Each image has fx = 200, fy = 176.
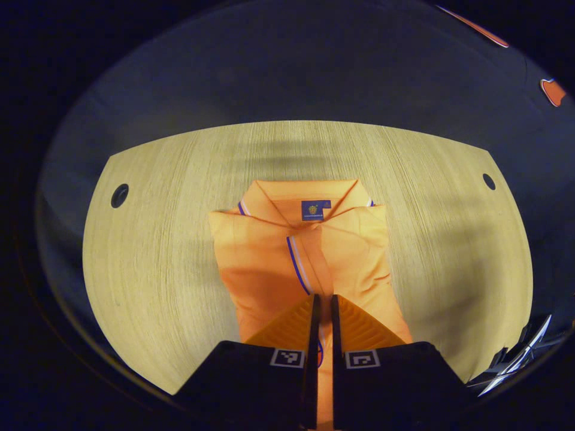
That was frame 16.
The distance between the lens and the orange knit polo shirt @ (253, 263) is 25 cm.
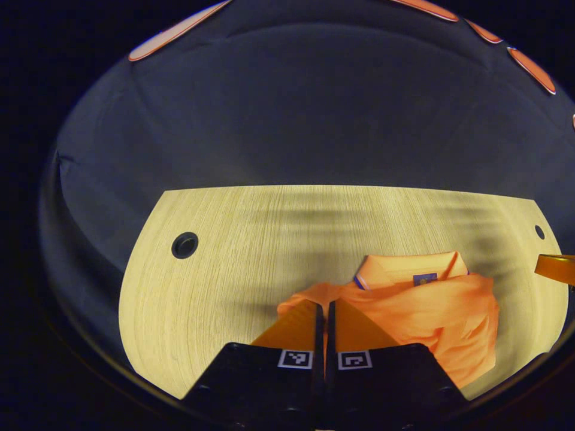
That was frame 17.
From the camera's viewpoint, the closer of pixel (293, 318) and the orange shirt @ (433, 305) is pixel (293, 318).
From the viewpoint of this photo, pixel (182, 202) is 43 cm away.
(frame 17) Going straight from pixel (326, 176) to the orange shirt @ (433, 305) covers 32 cm.
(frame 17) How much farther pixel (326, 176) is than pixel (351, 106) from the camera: 14 cm.
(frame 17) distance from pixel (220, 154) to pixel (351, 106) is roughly 25 cm
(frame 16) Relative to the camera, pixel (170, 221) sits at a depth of 28 cm.
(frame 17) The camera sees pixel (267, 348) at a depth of 7 cm.
